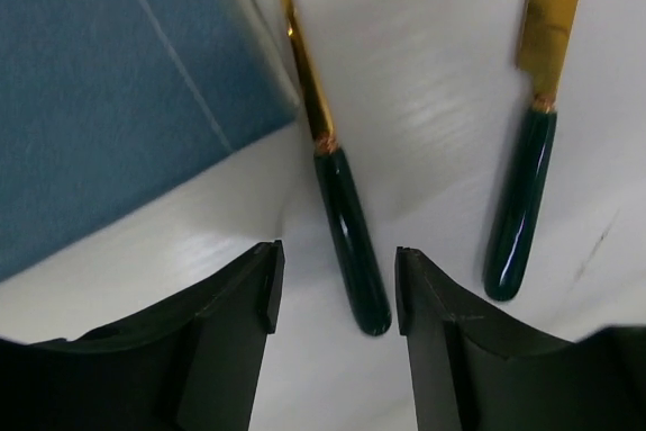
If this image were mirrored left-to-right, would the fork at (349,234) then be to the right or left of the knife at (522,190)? right
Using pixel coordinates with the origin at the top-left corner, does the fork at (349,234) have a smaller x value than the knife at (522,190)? yes
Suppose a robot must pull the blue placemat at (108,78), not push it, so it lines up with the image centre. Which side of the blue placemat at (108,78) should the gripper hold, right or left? right
